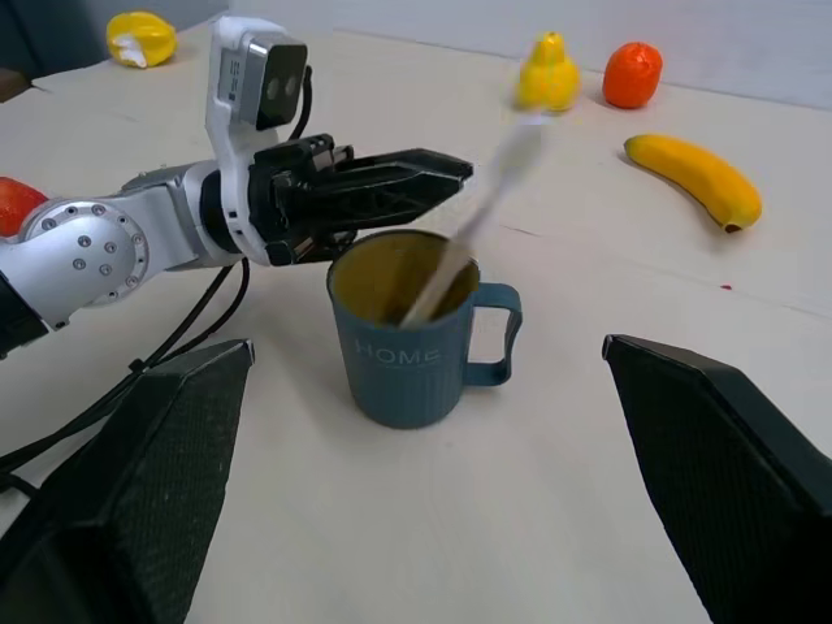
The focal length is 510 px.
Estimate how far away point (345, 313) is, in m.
0.238
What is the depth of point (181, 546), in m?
0.069
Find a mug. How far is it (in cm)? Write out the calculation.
Position in the image: (408, 376)
Opposite edges: (341, 343), (518, 304)
Size in the image = √((518 − 341)² + (343 − 304)²) = 181 px
Physical size ≈ 9.5 cm
Depth = focal length × physical size ÷ size in the image = 510 × 9.5 ÷ 181 = 26.8 cm
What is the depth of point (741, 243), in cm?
41.2
